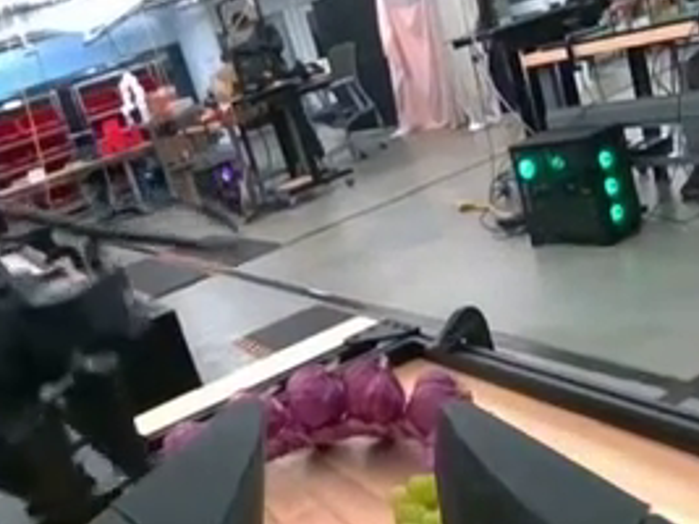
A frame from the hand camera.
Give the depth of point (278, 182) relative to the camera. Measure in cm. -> Estimated at 630.6 centimetres.
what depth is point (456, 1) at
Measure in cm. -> Approximately 624.3 centimetres.
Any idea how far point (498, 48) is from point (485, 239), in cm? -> Approximately 101.5 centimetres.
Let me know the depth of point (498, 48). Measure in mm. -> It's roughly 4499 millimetres from the lens.
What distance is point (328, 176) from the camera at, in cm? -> About 638.4 centimetres from the camera.
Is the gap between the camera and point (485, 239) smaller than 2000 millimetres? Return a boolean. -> false
